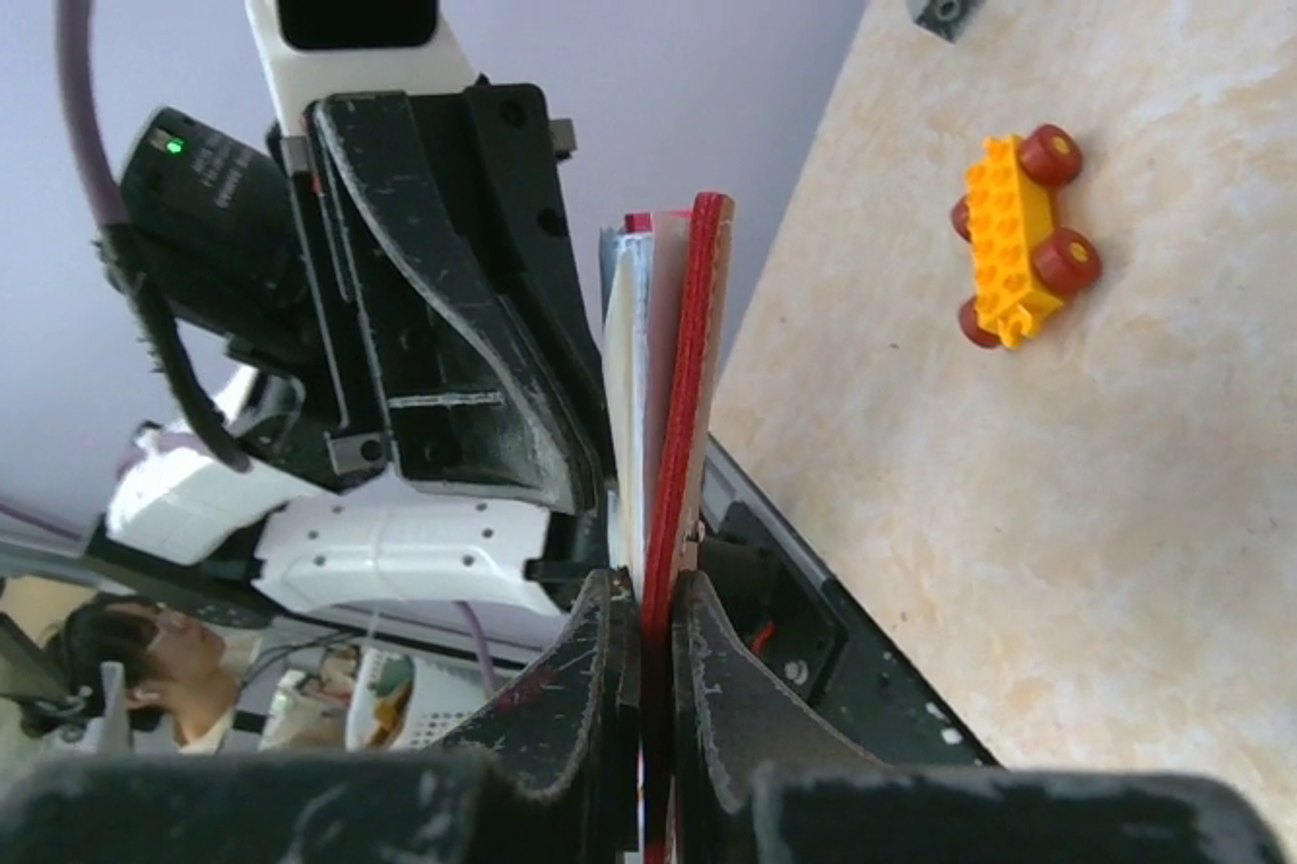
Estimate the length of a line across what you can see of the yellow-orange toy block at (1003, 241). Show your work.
Actual size ~ 3.2 cm
Endpoints: (973, 245), (1044, 237)
Size in pixels = sqrt((1044 - 973)**2 + (245 - 237)**2) = 71 px
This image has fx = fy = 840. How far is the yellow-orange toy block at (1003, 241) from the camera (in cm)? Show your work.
Distance from the camera = focal length * actual size / size in pixels = 840 * 3.2 / 71 = 37.9 cm
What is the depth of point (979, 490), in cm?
39.2
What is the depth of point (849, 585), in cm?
47.2
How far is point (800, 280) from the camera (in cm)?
64.8
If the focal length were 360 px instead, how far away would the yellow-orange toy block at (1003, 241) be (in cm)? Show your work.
Distance from the camera = focal length * actual size / size in pixels = 360 * 3.2 / 71 = 16.2 cm
